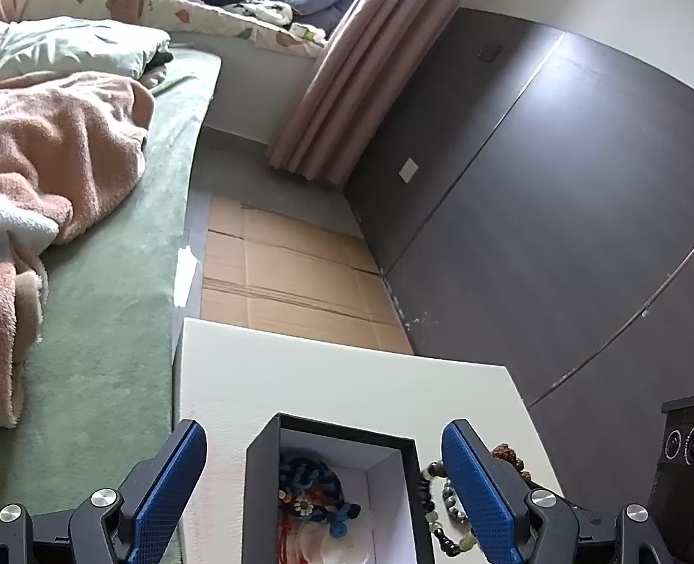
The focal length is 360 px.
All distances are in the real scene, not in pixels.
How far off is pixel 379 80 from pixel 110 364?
62.68 inches

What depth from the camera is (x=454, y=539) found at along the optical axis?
24.3 cm

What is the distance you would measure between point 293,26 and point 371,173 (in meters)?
0.806

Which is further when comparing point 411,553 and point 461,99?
point 461,99

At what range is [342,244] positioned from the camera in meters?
1.457

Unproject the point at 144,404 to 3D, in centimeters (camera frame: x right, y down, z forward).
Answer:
(-13.6, 8.0, 20.6)

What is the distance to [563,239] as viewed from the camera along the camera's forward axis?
790 mm

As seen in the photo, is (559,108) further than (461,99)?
No

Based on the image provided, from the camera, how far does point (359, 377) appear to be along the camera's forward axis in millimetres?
332

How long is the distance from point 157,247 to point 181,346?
125 mm

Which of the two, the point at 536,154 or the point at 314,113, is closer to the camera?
the point at 536,154

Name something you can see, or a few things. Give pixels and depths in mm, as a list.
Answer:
- white counter (319, 374): 310 mm
- bed (113, 387): 200 mm
- black box (255, 535): 157 mm

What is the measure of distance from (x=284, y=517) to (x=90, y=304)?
215 millimetres

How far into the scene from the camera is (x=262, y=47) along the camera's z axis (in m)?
1.303

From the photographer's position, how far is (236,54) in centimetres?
129.1

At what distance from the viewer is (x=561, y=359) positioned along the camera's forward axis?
72.7 centimetres

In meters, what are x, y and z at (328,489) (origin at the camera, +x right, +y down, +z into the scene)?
(-0.011, 0.140, 0.216)

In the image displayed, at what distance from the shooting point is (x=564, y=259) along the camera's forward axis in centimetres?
77.9
